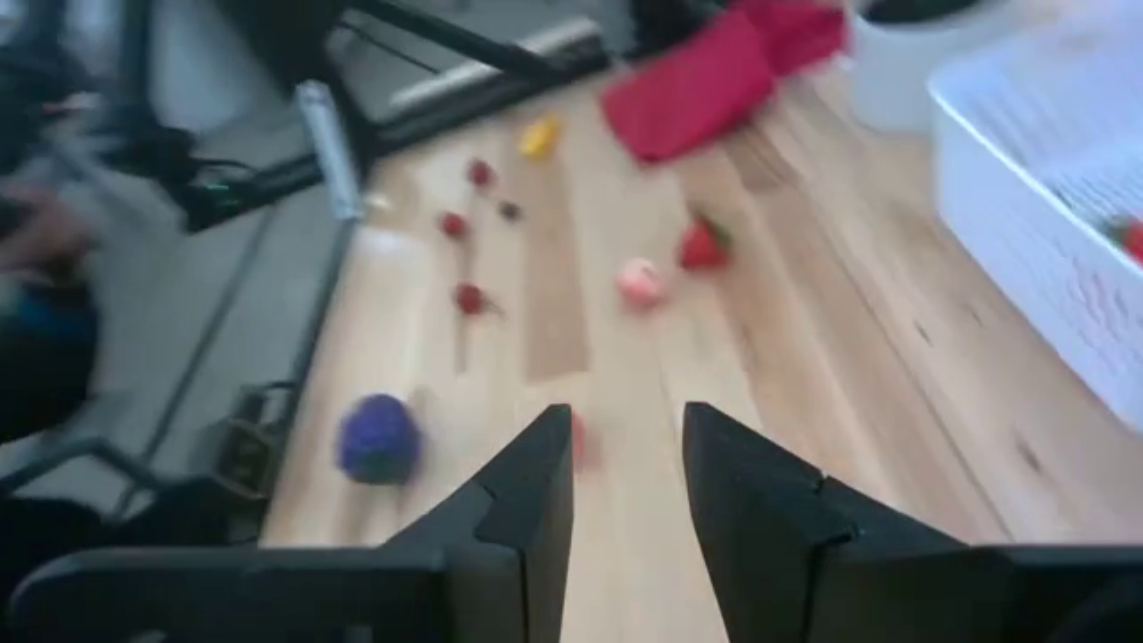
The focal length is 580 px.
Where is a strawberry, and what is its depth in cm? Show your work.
Position in the image: (704, 249)
Edges: (682, 236), (728, 259)
Size in the image = sqrt((728 - 682)**2 + (259 - 236)**2) = 51 px
Physical size ~ 3.4 cm
Depth = focal length * physical size / size in the image = 580 * 3.4 / 51 = 38.7 cm
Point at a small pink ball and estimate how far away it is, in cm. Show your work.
Position in the image: (640, 284)
Edges: (622, 266), (658, 301)
Size in the image = sqrt((658 - 622)**2 + (301 - 266)**2) = 50 px
Physical size ~ 3.3 cm
Depth = focal length * physical size / size in the image = 580 * 3.3 / 50 = 38.3 cm
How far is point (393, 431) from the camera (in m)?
0.34
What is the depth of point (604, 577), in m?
0.28
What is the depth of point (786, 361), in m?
0.32
